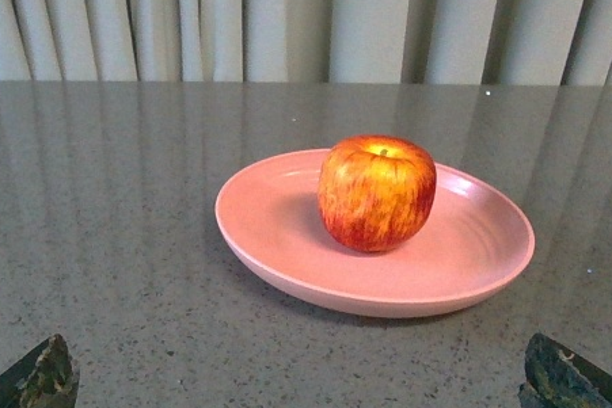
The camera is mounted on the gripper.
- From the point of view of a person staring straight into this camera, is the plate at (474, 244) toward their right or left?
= left
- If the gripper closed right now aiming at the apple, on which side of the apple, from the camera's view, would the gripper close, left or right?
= left
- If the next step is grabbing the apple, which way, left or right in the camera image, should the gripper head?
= right
